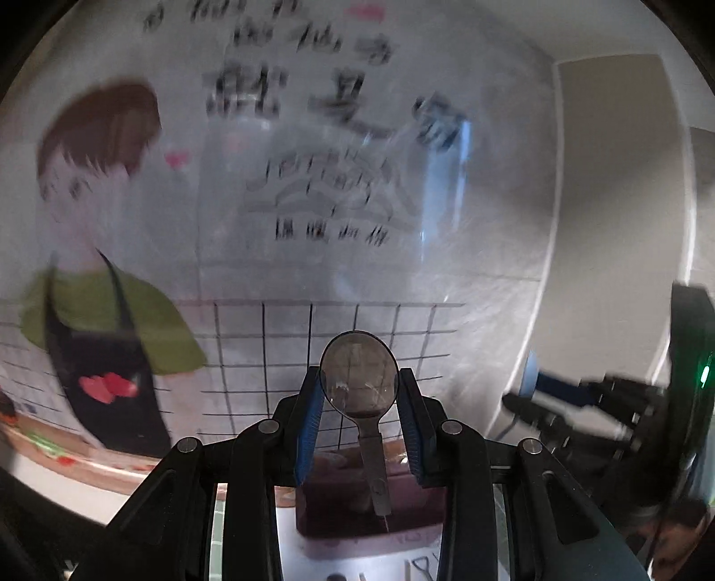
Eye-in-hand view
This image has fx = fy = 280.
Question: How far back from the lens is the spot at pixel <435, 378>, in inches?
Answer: Its depth is about 12.2 in.

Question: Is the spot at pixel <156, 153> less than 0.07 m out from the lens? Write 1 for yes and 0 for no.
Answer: 0

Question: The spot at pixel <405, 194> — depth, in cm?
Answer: 22.1 cm or so.

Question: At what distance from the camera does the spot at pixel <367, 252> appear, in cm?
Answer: Close to 23.0 cm.

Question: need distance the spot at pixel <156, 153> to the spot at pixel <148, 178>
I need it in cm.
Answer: roughly 2.0 cm

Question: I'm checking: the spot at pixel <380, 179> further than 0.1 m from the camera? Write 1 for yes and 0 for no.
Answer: 1

